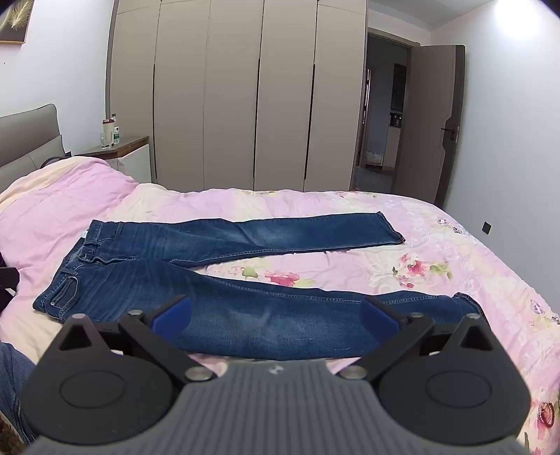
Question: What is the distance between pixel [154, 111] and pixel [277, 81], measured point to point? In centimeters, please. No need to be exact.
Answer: 104 centimeters

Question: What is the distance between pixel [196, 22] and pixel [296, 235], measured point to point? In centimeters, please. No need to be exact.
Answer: 199 centimeters

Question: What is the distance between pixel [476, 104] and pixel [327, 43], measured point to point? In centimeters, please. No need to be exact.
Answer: 147 centimeters

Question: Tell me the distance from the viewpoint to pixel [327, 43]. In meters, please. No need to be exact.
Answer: 1.67 meters

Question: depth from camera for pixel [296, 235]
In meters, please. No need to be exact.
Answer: 0.79 meters

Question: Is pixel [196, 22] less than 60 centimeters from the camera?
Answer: Nope

